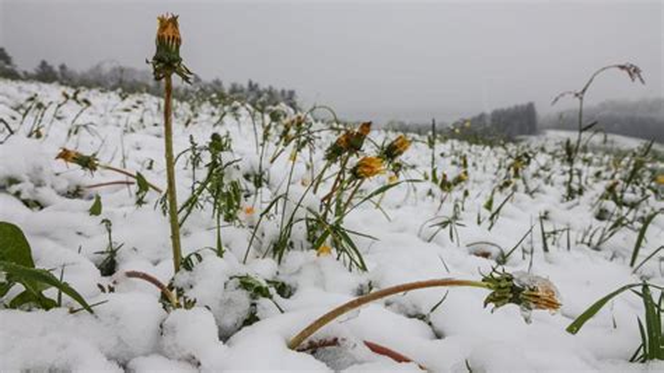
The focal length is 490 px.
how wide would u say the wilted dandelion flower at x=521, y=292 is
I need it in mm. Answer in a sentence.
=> The physical width of the wilted dandelion flower at x=521, y=292 comes out to 29 mm.
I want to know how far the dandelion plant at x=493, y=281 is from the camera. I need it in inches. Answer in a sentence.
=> In this image, the depth of the dandelion plant at x=493, y=281 is roughly 12 in.
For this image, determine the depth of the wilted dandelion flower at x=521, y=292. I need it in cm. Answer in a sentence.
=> From where the picture was taken, the wilted dandelion flower at x=521, y=292 is about 30 cm away.
